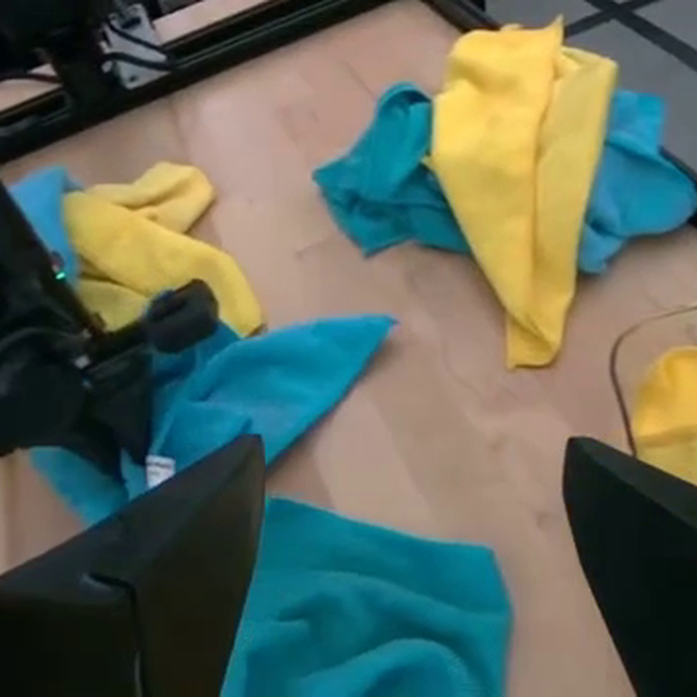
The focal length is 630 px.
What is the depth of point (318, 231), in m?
0.497
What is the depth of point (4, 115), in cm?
66.5
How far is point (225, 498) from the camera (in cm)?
8.2
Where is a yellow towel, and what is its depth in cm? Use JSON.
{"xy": [128, 219], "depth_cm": 49.3}
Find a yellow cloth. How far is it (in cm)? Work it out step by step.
Location: (519, 119)
Edge pixels: (437, 174), (586, 203)
Size in the image = sqrt((586 - 437)**2 + (203 - 174)**2) = 152 px
Real size ~ 10.4 cm
Depth = focal length * real size / size in the image = 630 * 10.4 / 152 = 43.1 cm
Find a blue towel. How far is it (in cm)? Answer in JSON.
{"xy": [378, 184], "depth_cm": 45.6}
